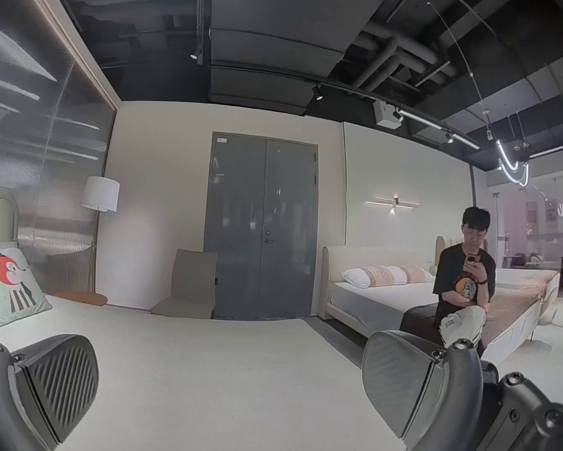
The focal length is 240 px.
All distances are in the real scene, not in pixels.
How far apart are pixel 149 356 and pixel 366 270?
257.4 centimetres

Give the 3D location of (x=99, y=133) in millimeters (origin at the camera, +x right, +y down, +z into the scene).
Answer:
(-2106, -1105, 2114)

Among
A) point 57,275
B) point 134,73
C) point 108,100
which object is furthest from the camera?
point 134,73

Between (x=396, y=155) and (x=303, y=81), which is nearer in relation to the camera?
(x=303, y=81)

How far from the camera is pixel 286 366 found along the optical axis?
0.804 metres

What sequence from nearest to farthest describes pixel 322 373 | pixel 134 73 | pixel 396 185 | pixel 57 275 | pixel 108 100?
1. pixel 322 373
2. pixel 57 275
3. pixel 108 100
4. pixel 134 73
5. pixel 396 185

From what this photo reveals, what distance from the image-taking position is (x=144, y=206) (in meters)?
2.517

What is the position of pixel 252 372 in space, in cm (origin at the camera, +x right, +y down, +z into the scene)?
(-8.2, 51.2, 73.6)

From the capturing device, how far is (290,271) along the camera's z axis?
119.22 inches

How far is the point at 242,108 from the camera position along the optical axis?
9.707 ft

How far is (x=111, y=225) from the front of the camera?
7.789 ft

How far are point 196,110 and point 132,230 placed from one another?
1771 millimetres

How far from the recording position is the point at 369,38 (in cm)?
242.3

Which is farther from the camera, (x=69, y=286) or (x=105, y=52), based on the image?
(x=105, y=52)

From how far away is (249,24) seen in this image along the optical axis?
1.576m

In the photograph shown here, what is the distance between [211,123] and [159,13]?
5.286 feet

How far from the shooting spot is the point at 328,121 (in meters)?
3.339

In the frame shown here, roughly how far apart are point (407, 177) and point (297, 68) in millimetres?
2546

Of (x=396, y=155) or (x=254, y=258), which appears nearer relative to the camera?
(x=254, y=258)

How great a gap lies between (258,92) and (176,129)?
45.23 inches

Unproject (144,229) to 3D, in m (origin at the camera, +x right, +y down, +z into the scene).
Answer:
(-1.612, 0.053, 2.501)

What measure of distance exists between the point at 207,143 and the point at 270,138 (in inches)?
32.89

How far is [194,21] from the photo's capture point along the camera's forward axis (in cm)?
222.8
